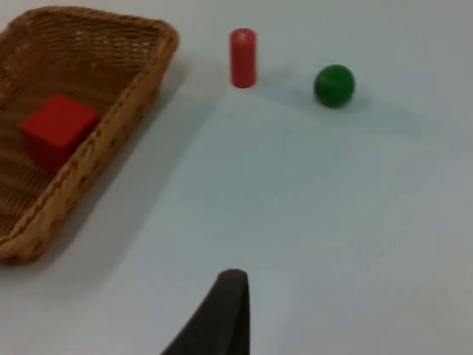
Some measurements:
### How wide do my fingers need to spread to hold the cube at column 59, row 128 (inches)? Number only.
2.6

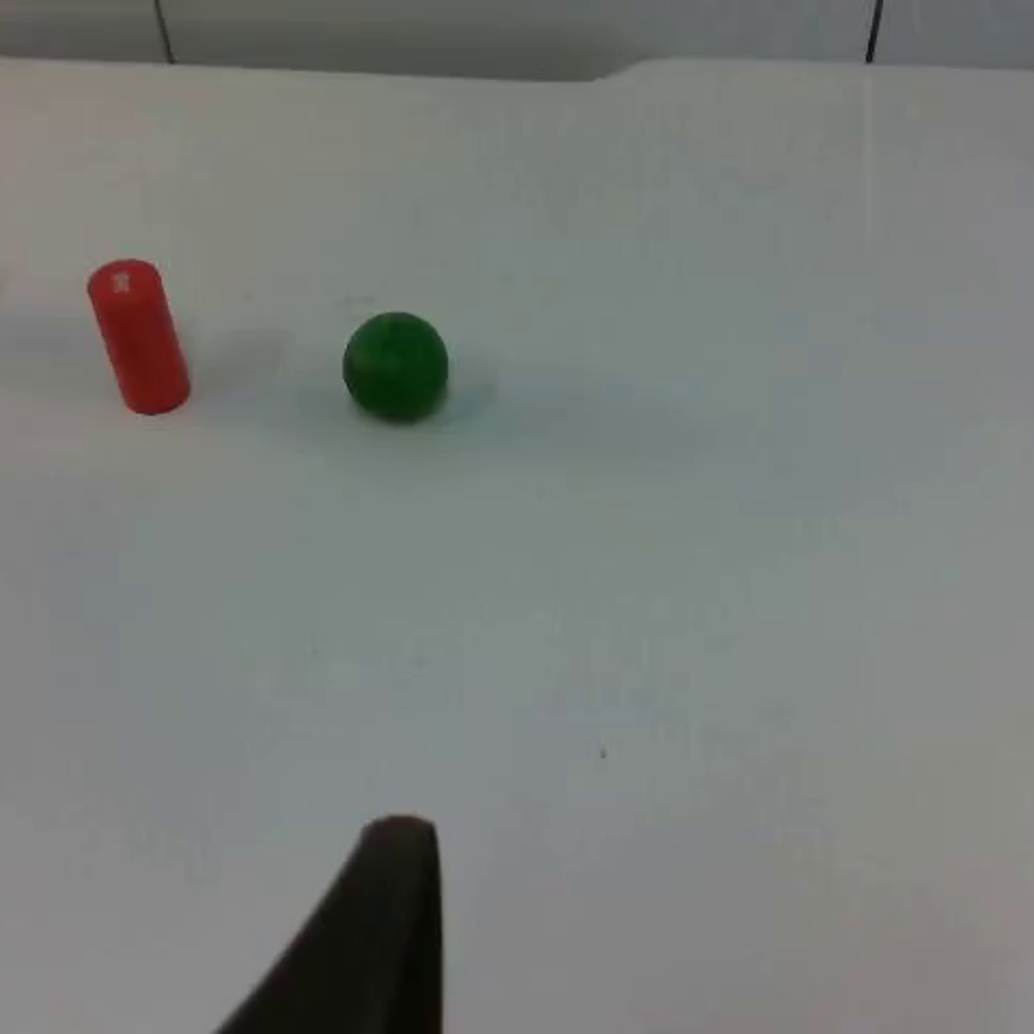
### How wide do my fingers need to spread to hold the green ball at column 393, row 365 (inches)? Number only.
1.7

